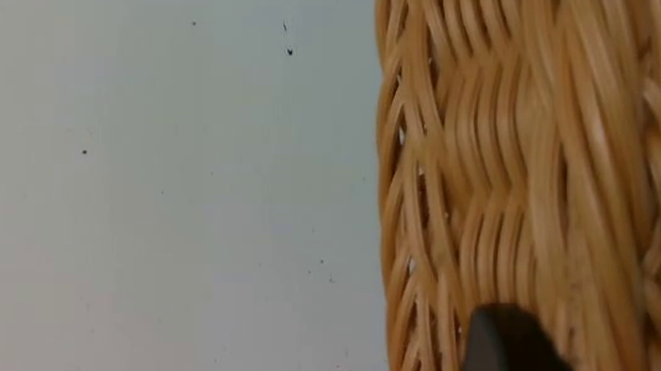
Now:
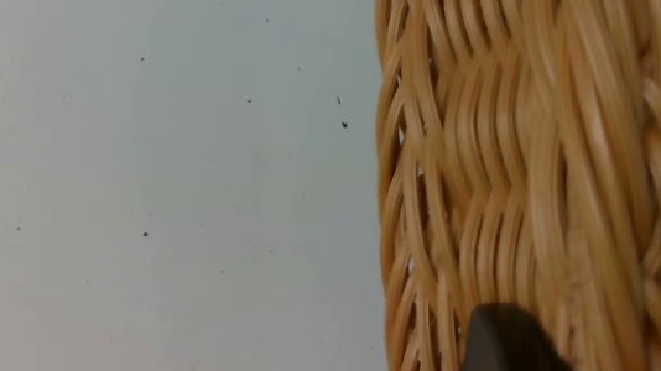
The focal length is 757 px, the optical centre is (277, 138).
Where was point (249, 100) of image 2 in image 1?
[191, 24]
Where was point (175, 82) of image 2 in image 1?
[114, 2]
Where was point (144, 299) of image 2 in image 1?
[79, 215]
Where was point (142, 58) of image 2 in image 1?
out of view
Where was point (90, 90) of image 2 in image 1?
[26, 6]
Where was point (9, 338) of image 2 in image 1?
out of view
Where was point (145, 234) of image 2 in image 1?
[81, 152]
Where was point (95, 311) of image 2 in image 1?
[30, 224]
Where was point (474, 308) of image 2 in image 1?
on the gripper
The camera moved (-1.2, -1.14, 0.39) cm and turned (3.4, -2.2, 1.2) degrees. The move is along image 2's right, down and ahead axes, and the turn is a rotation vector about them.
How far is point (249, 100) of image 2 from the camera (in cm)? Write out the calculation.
Same point in image 1: (191, 24)
Lens distortion: small
With the camera's turn undone = (191, 24) rotated by (-3.4, 2.2, -1.2) degrees = (219, 71)
Disparity in x = 219 - 249 = -30 px
Pixels from centre = 219 - 277 = -58 px
Depth = (focal length * move right - pixels from centre * move ahead) / disparity = (757 * (-1.2) - (-58) * 0.39) / (-30) = (-908.4 - (-22.62)) / (-30) = -885.78 / (-30) = 29.5 cm
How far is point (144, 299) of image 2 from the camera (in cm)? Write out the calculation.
Same point in image 1: (79, 215)
Lens distortion: small
With the camera's turn undone = (79, 215) rotated by (-3.4, 2.2, -1.2) degrees = (110, 264)
Disparity in y = 264 - 299 = -35 px
Pixels from centre = 264 - 138 = 126 px
Depth = (focal length * move down - pixels from centre * move ahead) / disparity = (757 * (-1.14) - 126 * 0.39) / (-35) = (-862.98 - 49.14) / (-35) = -912.12 / (-35) = 26.1 cm
